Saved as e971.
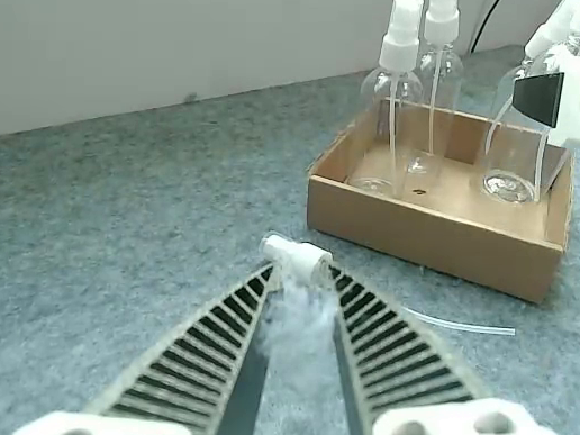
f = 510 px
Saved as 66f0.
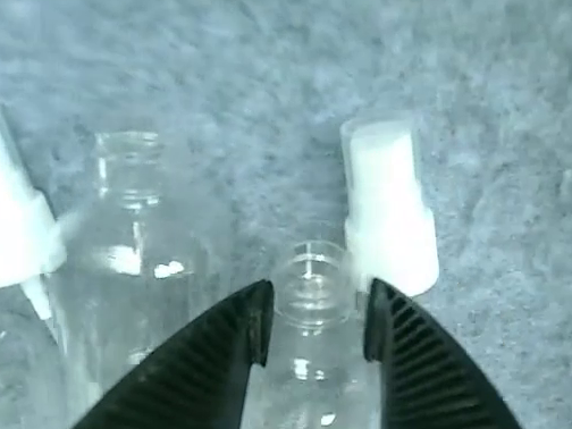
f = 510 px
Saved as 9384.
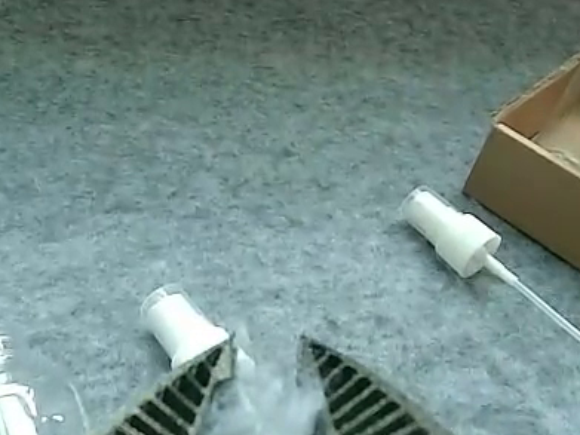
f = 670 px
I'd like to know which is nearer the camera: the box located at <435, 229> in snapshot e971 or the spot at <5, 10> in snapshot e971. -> the box located at <435, 229> in snapshot e971
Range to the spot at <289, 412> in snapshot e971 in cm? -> 23.3 cm
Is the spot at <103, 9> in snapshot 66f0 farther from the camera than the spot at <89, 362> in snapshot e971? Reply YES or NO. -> NO
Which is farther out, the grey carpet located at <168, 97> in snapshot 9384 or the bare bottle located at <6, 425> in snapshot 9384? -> the grey carpet
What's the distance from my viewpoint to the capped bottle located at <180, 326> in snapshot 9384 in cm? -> 21.9 cm
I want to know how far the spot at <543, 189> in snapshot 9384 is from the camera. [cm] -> 30.0 cm
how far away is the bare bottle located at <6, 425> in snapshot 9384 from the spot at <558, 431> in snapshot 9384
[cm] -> 18.8 cm
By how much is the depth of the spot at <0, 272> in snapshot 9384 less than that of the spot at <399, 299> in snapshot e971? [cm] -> 5.7 cm
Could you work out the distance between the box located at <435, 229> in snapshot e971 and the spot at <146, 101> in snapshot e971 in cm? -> 30.2 cm
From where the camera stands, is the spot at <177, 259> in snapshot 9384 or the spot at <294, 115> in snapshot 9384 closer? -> the spot at <177, 259> in snapshot 9384
